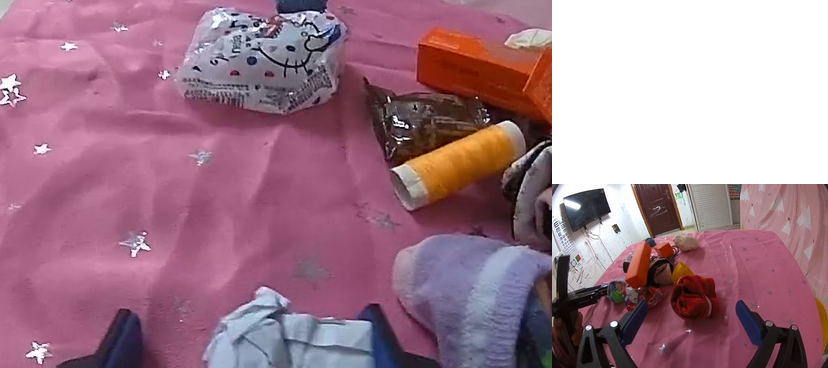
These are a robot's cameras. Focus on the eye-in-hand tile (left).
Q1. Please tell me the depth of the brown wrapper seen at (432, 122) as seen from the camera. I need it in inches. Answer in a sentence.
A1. The brown wrapper seen at (432, 122) has a depth from the camera of 7.0 inches.

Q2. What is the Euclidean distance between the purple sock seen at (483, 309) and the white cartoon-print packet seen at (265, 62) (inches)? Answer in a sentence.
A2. The vector from the purple sock seen at (483, 309) to the white cartoon-print packet seen at (265, 62) has a length of 5.1 inches.

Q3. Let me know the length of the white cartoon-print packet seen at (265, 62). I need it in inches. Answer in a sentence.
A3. The overall length of the white cartoon-print packet seen at (265, 62) works out to 2.6 inches.

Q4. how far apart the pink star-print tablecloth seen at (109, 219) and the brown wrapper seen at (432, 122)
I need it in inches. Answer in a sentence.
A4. The brown wrapper seen at (432, 122) lies at a distance from the pink star-print tablecloth seen at (109, 219) of about 5.2 inches.

